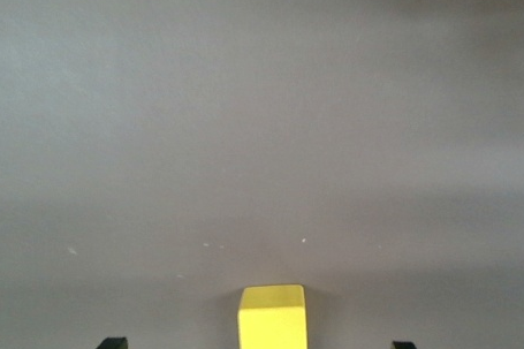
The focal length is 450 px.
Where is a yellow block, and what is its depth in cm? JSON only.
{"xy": [273, 338], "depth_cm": 32.8}
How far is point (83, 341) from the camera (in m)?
0.380
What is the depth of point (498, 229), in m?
0.369
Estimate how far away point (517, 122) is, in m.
0.355
